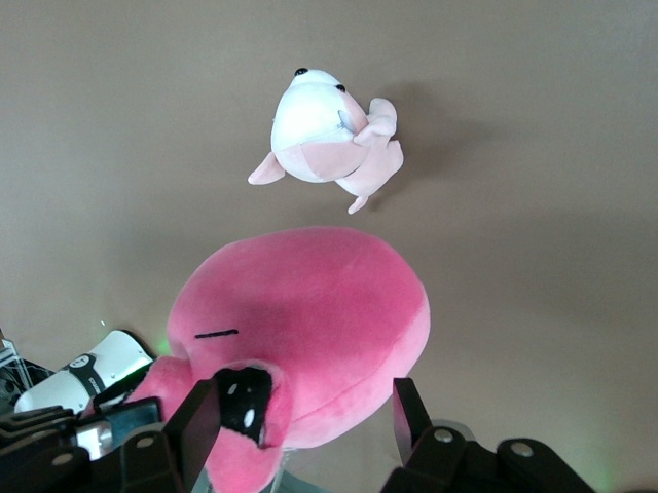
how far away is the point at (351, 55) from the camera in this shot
50.1 centimeters
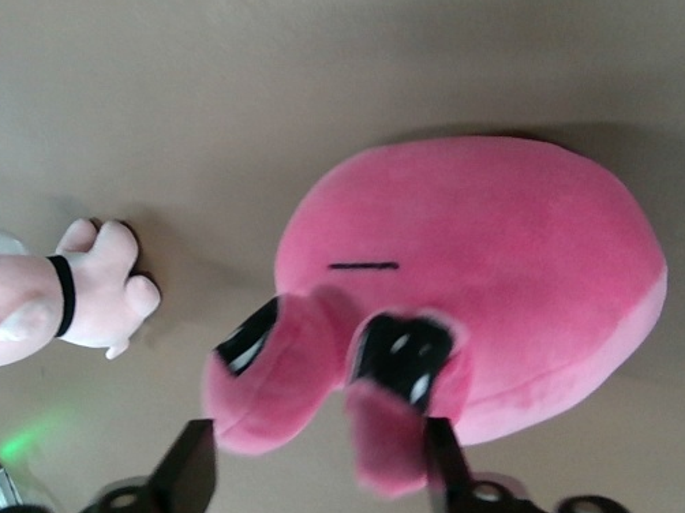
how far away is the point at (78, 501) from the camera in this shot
89.4 centimeters
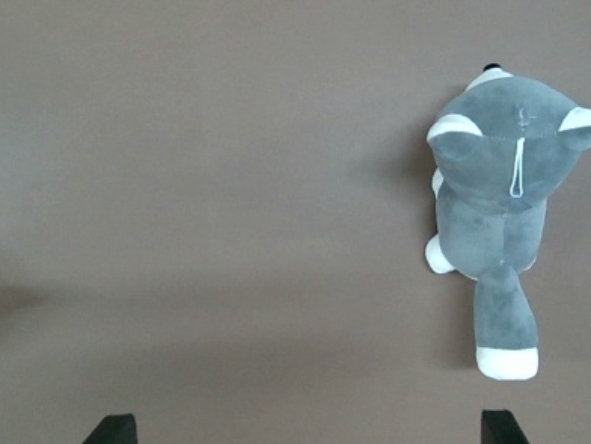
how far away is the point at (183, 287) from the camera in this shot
62.2 centimeters
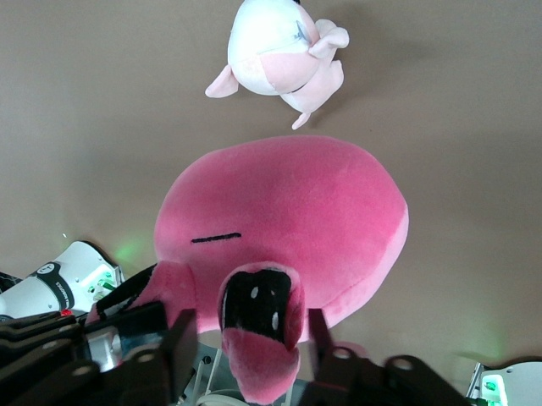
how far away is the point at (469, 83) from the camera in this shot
41.7 centimeters
